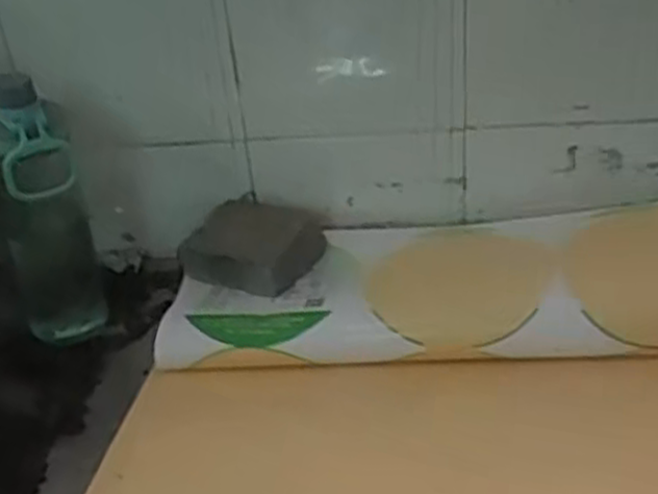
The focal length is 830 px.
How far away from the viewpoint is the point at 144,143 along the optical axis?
0.77 meters

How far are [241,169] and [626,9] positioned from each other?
390mm

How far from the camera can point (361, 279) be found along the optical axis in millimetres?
712

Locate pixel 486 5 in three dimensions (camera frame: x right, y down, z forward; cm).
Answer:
(16.4, -25.0, 85.5)

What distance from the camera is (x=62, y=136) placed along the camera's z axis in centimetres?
61.7

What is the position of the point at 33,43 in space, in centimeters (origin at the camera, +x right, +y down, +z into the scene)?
(-25.6, -17.7, 71.8)

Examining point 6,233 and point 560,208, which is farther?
point 560,208

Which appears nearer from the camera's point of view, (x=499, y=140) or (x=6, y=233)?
(x=6, y=233)

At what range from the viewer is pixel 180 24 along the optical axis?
2.270 feet

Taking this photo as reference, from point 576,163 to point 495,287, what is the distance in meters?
0.16

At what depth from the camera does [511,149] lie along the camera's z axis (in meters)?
0.75

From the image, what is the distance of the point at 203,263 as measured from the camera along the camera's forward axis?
0.73m

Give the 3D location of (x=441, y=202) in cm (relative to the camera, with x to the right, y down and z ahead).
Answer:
(10.8, -4.2, 78.9)

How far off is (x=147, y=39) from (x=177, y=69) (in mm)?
36

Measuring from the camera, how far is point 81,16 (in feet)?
2.31

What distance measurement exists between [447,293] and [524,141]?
16.3 centimetres

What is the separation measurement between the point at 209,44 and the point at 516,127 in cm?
27.6

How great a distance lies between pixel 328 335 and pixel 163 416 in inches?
5.57

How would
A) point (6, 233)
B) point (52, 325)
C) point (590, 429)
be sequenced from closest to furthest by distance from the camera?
point (590, 429) → point (6, 233) → point (52, 325)

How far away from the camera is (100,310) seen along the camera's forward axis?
2.505 ft

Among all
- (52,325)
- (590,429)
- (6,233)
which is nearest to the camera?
(590,429)

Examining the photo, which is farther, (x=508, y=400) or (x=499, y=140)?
(x=499, y=140)

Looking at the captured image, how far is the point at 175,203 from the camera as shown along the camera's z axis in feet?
2.87
